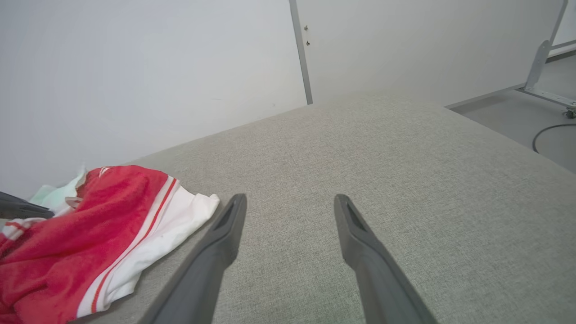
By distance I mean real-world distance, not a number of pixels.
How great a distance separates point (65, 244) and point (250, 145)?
0.24 m

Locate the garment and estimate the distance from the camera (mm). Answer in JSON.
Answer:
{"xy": [67, 234], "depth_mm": 201}

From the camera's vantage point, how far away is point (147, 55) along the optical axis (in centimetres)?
51.1

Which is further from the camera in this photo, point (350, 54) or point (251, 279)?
point (350, 54)

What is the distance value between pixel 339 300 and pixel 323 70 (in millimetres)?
682

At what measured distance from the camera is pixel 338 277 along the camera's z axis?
0.17 meters

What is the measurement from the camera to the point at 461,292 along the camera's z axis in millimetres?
149

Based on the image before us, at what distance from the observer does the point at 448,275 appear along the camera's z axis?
158 mm

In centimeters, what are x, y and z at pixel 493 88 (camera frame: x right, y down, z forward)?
(88.8, -31.1, 90.8)

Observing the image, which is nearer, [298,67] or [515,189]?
[515,189]

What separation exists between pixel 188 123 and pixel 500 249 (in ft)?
2.15

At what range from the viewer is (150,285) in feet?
0.66

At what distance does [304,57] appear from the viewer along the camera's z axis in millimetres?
651

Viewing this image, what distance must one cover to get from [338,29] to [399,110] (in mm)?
420

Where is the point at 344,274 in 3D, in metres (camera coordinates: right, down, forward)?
(0.047, 0.090, 0.175)

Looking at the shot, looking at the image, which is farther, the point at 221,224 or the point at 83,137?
the point at 83,137

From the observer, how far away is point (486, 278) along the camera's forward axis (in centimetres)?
15.1

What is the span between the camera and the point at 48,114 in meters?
0.52
